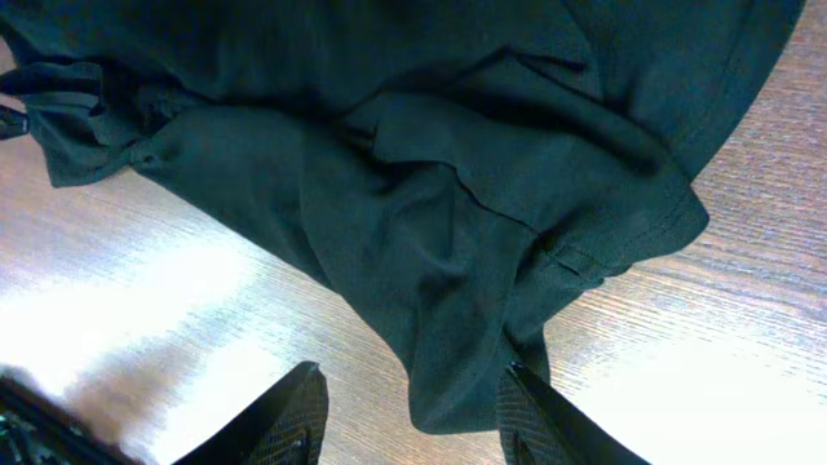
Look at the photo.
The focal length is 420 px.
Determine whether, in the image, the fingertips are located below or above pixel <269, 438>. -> In the image, the fingertips are above pixel <269, 438>.
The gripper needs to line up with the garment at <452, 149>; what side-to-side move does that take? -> That's 21 mm right.
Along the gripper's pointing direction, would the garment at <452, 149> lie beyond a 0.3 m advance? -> Nope
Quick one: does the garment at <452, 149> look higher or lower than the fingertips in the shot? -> The garment at <452, 149> is higher in the shot.
